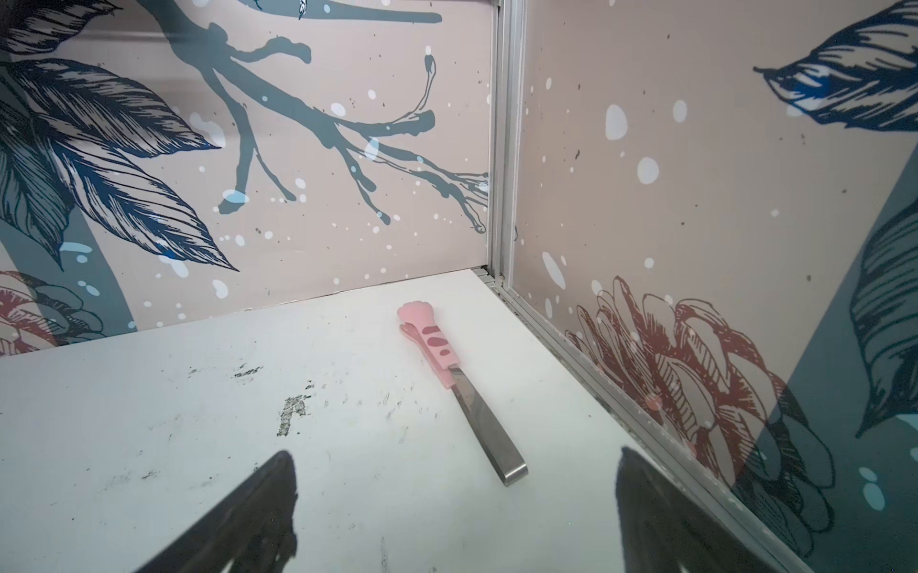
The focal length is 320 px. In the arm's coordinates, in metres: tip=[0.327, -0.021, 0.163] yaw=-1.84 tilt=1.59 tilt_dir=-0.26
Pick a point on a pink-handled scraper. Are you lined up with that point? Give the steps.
Pink-handled scraper: pixel (450, 366)
Spot straight below the gripper: below the image
Error right in the image ≈ -0.003 m
Error up in the image ≈ 0.200 m
Image right, in the arm's axes = (cos(yaw), sin(yaw)) = (cos(-1.84), sin(-1.84)) = (-0.266, -0.964)
Image up, in the arm's axes = (-sin(yaw), cos(yaw)) = (0.964, -0.266)
Move = error right × image right + error up × image up = -0.003 × (-0.266, -0.964) + 0.200 × (0.964, -0.266) = (0.194, -0.050) m
New position = tip + move = (0.327, -0.021) + (0.194, -0.050) = (0.521, -0.071) m
Length of the move = √(0.194² + (-0.050)²) = 0.200 m
Lined up (within 0.02 m)? 0.200 ≥ 0.02, so no
